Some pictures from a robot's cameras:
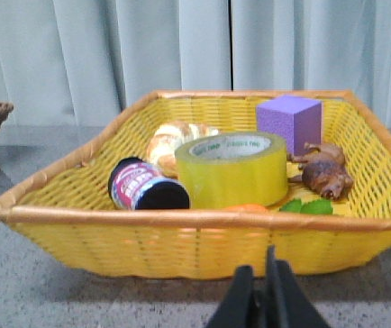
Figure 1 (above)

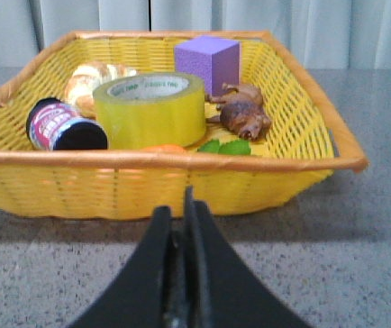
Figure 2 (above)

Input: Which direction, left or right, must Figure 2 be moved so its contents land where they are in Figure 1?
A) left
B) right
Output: B
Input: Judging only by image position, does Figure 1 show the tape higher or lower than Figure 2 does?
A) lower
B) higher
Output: A
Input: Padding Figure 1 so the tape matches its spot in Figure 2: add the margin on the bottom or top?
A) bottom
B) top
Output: A
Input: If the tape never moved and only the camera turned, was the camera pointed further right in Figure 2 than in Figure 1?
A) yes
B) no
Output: A
